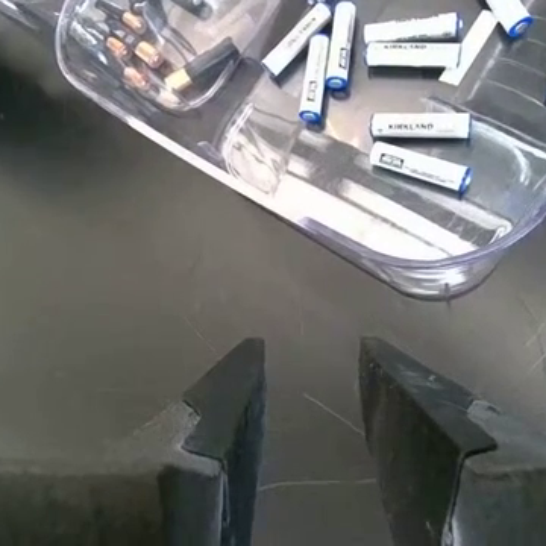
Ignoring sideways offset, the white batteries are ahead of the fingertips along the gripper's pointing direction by 13.2 cm.
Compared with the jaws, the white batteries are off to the right.
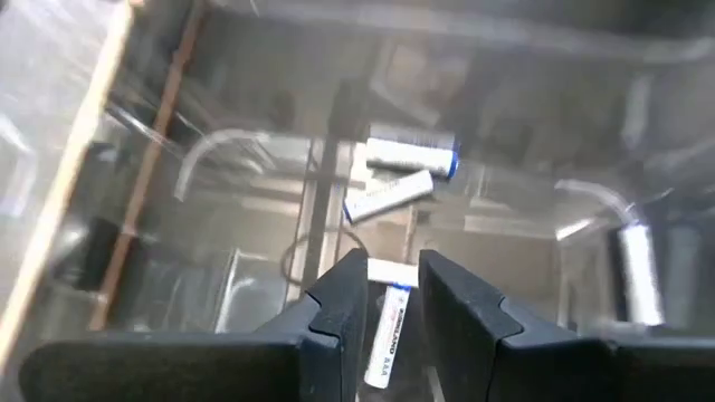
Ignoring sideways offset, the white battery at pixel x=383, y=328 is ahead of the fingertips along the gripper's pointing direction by 4.0 cm.
